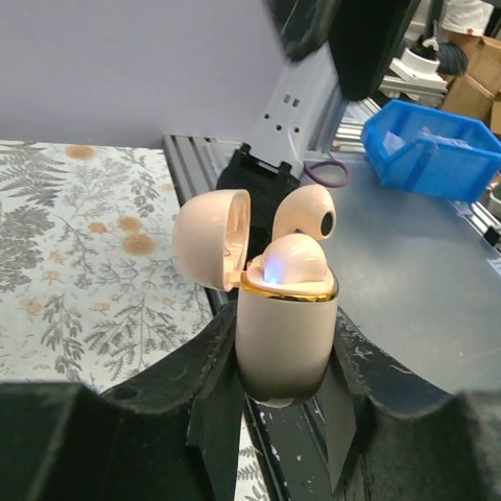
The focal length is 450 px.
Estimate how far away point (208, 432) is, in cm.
7.2
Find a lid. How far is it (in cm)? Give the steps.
Position in the image: (211, 227)
Opposite edges: (211, 191), (211, 287)
Size in pixels = 287 - 191 = 96 px
True size ≈ 2.4 cm
Depth = focal length × true size / size in pixels = 450 × 2.4 / 96 = 11.2 cm
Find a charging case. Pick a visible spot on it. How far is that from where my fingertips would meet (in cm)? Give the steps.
Where the fingertips would meet: at (282, 311), depth ≈ 14.9 cm
Charging case: at (285, 326), depth ≈ 9.0 cm
Forward = object depth - fingertip depth = 9.0 - 14.9 = -5.9 cm
Right of the fingertips ≈ 0.1 cm
Down from the fingertips ≈ -0.5 cm
Distance = √(forward² + right² + down²) = √((-5.9)² + 0.1² + (-0.5)²) = 5.9 cm
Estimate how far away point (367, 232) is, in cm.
70.4
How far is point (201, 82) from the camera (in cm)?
72.9
